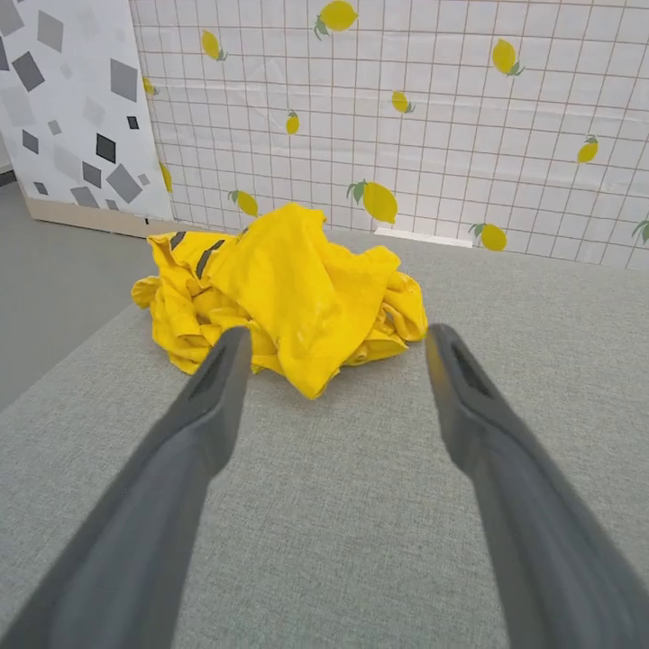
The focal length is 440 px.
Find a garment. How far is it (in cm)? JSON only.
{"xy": [324, 300], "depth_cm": 27.0}
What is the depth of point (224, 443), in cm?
8.6
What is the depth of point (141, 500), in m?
0.064
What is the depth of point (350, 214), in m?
1.030
